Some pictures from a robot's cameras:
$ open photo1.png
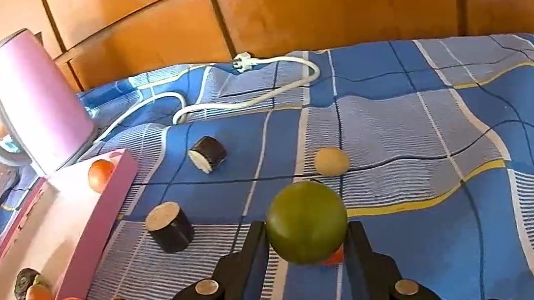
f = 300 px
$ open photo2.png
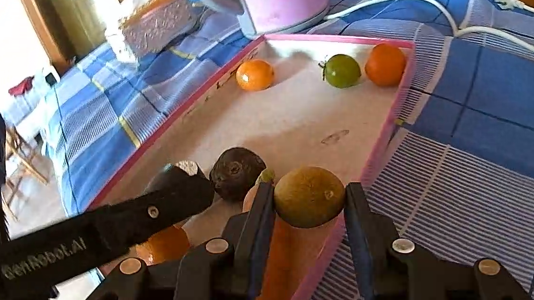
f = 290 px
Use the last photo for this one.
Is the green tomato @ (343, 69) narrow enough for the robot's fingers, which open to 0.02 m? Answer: No.
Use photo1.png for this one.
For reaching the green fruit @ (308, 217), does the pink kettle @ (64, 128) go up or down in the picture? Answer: Down.
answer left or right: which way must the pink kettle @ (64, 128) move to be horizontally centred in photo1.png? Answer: Right.
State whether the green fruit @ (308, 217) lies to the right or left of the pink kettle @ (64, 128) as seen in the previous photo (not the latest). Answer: Right.
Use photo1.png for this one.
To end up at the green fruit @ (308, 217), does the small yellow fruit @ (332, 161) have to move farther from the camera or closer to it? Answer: Closer.
